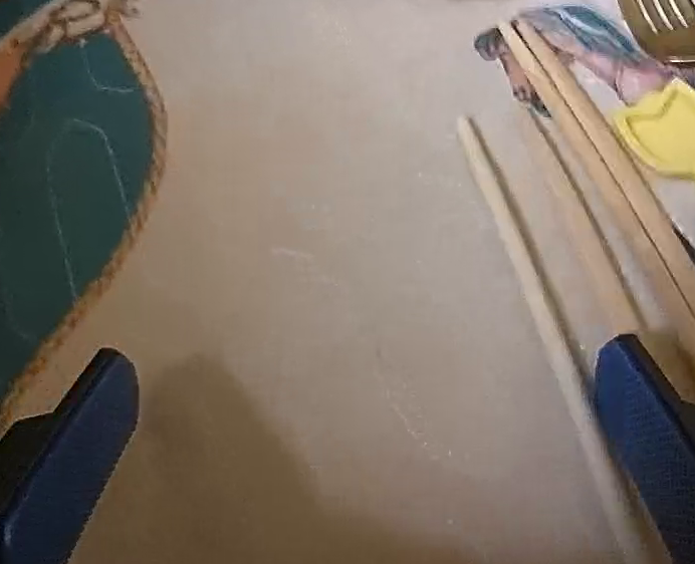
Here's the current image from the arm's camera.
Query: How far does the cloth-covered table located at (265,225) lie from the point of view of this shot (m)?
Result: 0.144m.
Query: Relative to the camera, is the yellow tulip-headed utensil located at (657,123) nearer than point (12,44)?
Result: Yes.
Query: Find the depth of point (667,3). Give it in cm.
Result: 15.7cm.
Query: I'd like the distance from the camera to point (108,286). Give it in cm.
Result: 14.1cm.
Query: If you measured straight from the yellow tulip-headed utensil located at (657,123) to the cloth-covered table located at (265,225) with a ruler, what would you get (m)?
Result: 0.100m.
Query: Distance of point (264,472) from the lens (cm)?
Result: 11.9cm.
